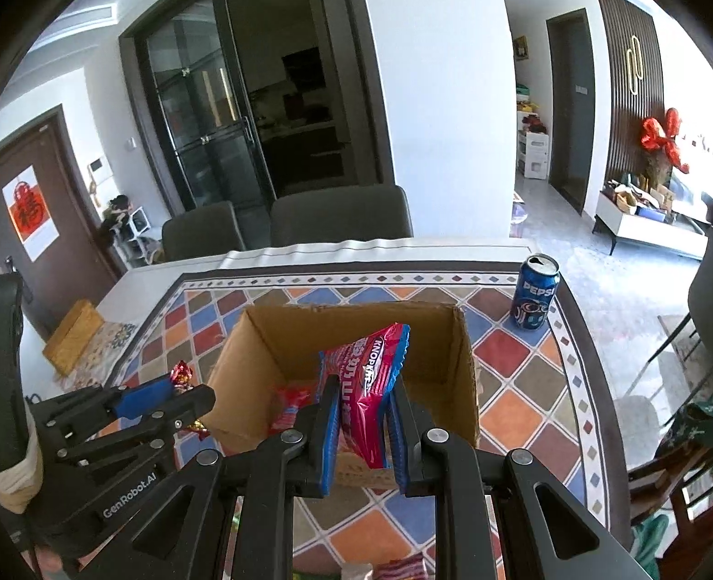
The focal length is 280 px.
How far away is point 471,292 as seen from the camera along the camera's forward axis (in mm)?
469

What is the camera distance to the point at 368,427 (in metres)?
0.095

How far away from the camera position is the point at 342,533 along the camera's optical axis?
0.721 feet

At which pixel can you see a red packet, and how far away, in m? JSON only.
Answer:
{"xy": [288, 405], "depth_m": 0.320}

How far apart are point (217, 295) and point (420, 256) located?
0.469 metres

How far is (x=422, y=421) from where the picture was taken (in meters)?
0.084

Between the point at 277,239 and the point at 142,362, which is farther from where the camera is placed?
the point at 277,239

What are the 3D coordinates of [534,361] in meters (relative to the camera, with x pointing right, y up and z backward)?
(0.256, -0.099, -0.337)

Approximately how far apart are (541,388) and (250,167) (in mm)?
1720

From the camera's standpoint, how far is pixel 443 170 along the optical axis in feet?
3.944

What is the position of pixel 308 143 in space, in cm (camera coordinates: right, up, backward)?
(-56.9, 173.1, -298.0)

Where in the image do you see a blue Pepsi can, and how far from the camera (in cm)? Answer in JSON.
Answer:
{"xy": [535, 293], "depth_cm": 33.4}

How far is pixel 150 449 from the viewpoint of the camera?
79 mm

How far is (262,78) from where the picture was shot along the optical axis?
2.648m

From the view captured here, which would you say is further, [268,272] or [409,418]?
[268,272]

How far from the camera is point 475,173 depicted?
46.28 inches

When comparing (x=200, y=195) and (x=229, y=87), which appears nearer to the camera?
(x=229, y=87)

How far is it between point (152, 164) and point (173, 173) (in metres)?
0.180

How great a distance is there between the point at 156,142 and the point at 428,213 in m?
1.819
